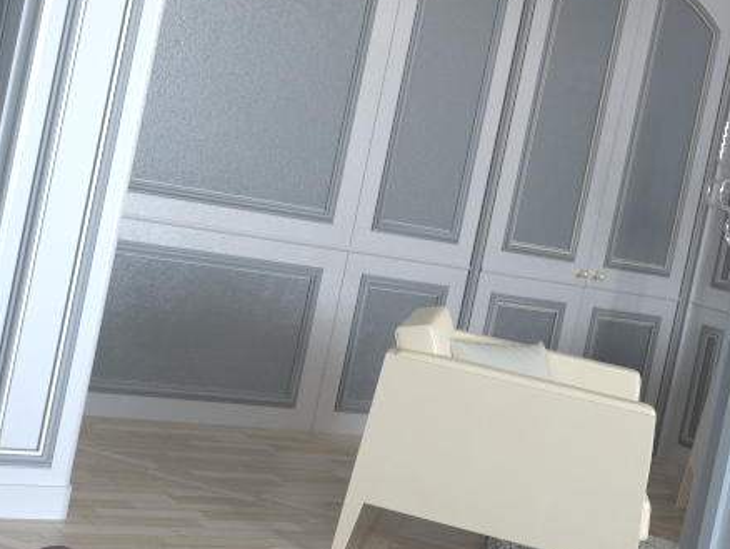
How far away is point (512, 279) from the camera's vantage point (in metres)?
5.80

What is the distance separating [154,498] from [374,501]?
2.04 ft

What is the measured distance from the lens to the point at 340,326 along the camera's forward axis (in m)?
5.34

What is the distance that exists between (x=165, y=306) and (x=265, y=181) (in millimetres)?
550

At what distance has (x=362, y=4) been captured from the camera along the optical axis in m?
5.12

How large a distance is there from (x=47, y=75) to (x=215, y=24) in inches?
58.6

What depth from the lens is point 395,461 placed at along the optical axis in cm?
379

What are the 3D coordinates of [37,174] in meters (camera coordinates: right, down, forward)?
(-0.76, -0.23, 3.39)

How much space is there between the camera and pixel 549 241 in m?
5.87

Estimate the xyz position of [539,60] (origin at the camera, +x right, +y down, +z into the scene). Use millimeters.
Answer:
(654, -808, 5663)

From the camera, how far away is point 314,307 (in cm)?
525

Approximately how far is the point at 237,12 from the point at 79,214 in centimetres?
154

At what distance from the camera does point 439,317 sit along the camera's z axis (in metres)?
4.13

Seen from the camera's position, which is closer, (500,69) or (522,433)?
(522,433)

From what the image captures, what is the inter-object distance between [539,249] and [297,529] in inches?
84.2

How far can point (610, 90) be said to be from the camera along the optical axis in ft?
19.4

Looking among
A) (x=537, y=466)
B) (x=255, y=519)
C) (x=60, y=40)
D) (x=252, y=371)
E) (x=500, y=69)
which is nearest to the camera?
(x=60, y=40)

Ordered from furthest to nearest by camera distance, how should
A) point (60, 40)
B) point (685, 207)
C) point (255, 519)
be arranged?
1. point (685, 207)
2. point (255, 519)
3. point (60, 40)

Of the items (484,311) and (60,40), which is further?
(484,311)

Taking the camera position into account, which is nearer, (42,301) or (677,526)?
(42,301)

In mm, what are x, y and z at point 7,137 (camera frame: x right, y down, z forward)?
(-832, -315, 3375)

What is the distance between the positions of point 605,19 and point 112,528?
312cm

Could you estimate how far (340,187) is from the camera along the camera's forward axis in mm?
5220
